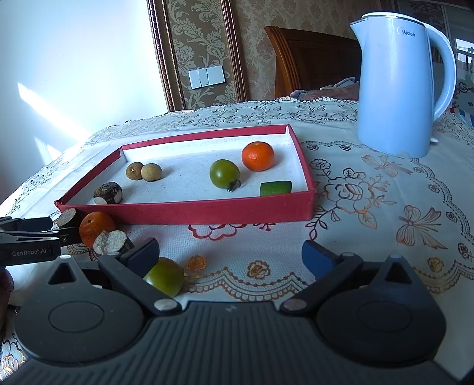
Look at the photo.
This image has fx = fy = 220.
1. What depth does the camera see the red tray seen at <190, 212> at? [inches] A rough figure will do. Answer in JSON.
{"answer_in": 8}
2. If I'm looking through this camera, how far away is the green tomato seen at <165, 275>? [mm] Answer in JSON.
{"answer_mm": 140}
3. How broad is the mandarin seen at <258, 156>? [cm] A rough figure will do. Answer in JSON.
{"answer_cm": 4}
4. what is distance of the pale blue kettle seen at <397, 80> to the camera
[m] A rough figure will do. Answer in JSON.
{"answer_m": 0.23}
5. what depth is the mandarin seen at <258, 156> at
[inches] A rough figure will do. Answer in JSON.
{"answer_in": 11}
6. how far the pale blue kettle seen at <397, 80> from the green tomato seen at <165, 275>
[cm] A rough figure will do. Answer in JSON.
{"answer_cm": 38}
